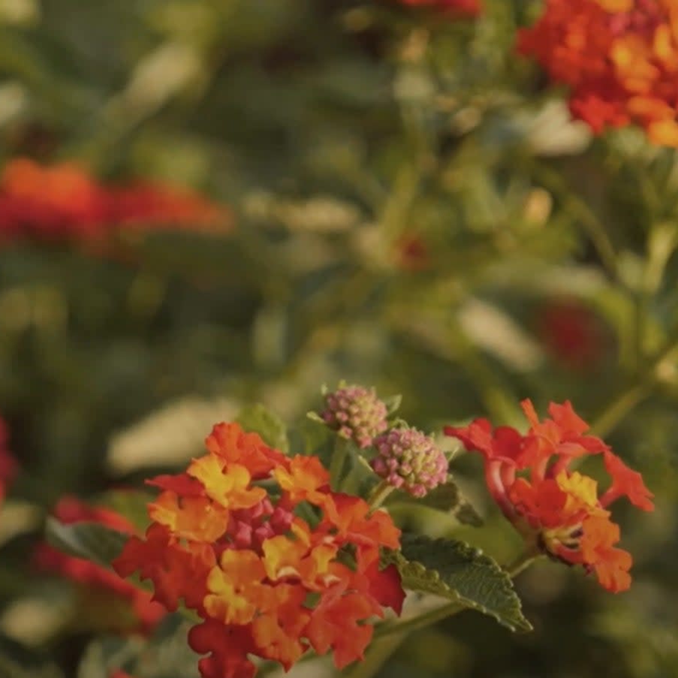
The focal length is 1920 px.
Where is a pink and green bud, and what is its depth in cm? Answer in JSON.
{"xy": [410, 461], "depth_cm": 25.8}
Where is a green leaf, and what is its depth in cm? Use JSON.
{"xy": [459, 578], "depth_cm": 26.1}
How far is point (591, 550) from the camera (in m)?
0.255
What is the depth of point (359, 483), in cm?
27.3
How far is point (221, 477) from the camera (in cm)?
25.2
